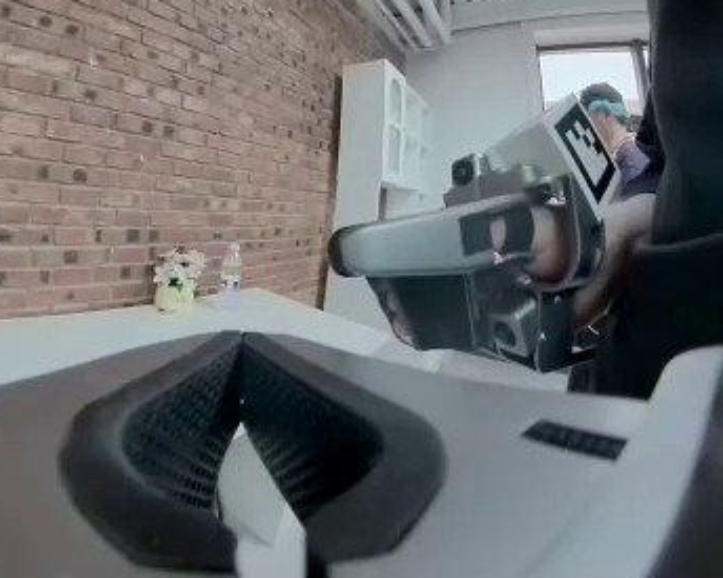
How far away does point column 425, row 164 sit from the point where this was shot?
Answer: About 253.6 centimeters.
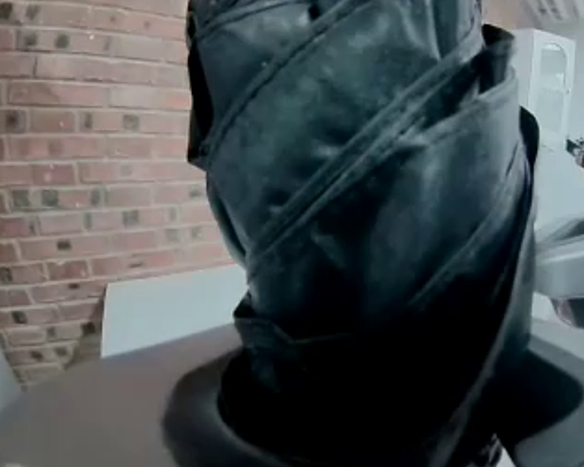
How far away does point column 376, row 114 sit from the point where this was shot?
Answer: About 6.1 centimeters.
